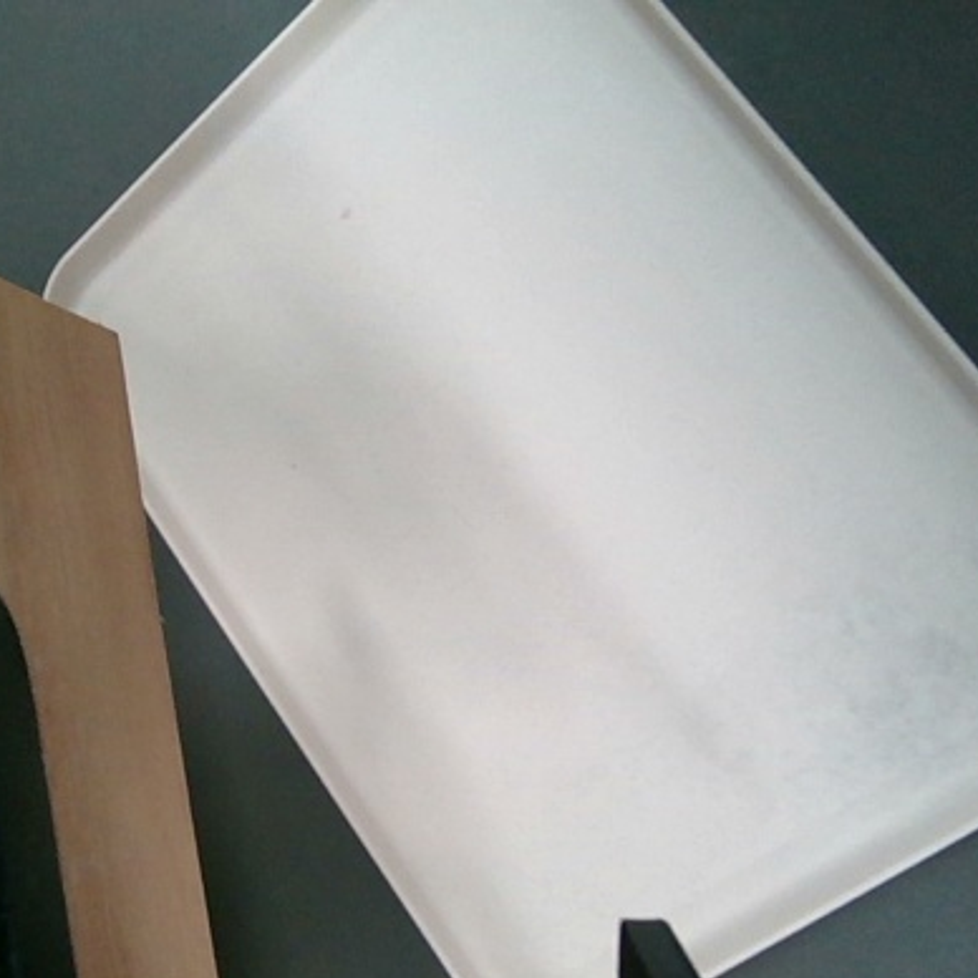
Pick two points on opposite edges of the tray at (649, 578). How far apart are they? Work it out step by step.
Physical size ≈ 27.2 cm
Edge pixels: (258, 677), (883, 265)
Size in pixels = sqrt((883 - 258)^2 + (677 - 265)^2) = 749 px
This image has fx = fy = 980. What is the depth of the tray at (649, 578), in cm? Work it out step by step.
Distance = focal length * physical size / size in pixels = 980 * 27.2 / 749 = 35.6 cm
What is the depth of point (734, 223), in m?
0.338
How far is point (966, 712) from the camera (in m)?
0.319
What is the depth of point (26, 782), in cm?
12.6
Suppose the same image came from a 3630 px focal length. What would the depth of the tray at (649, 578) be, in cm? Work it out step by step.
Distance = focal length * physical size / size in pixels = 3630 * 27.2 / 749 = 131.8 cm
